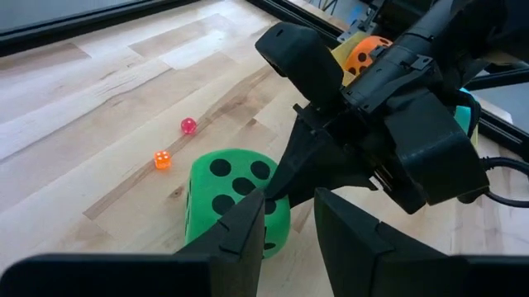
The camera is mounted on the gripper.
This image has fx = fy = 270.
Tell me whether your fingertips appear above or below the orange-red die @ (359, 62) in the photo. below
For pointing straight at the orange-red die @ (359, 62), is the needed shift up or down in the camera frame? up
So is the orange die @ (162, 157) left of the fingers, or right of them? left
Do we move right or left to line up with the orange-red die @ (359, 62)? right
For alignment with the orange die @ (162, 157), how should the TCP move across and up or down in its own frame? left by 12.1 cm, then down by 4.7 cm
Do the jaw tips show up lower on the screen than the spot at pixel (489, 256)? no
